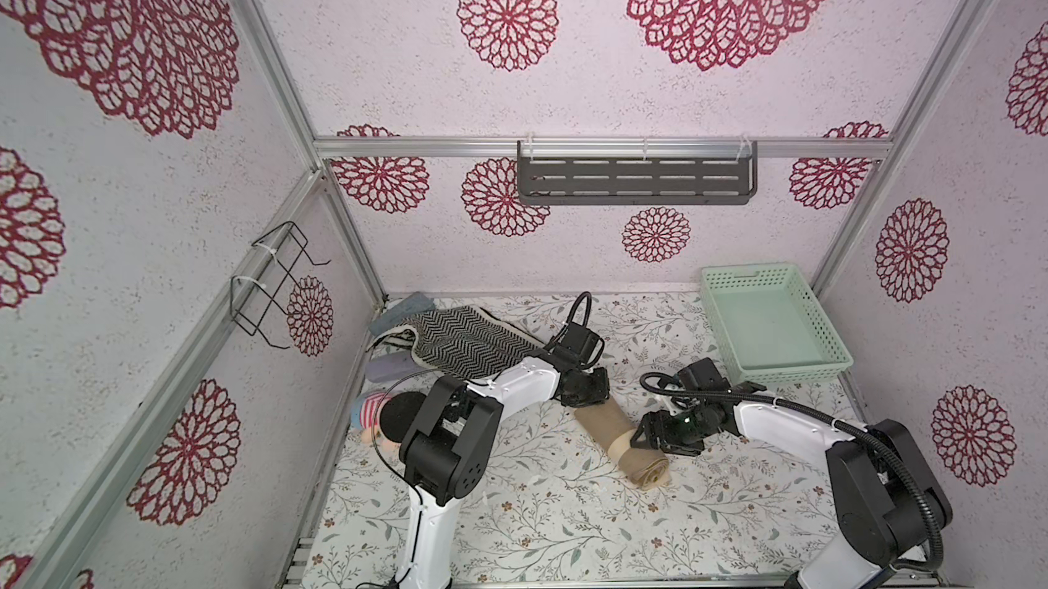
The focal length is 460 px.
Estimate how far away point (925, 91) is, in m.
0.854
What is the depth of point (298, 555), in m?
0.845
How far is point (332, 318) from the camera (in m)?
1.058
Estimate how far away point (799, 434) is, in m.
0.563
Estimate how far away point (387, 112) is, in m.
0.903
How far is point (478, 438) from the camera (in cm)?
54.2
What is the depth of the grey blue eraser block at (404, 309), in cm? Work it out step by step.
True size ≈ 14.6 cm
Opposite edges: (377, 321), (431, 297)
Size in pixels = sqrt((431 - 377)^2 + (321 - 297)^2) = 59 px
Distance = focal length * true size / size in pixels = 460 * 14.6 / 59 = 113.8 cm
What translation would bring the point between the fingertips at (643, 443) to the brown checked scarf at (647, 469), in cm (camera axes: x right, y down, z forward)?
-0.1, 3.4, -6.0
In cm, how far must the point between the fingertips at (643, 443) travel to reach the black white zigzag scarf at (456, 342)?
48.0
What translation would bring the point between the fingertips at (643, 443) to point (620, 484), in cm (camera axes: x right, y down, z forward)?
-4.5, 8.1, -0.2
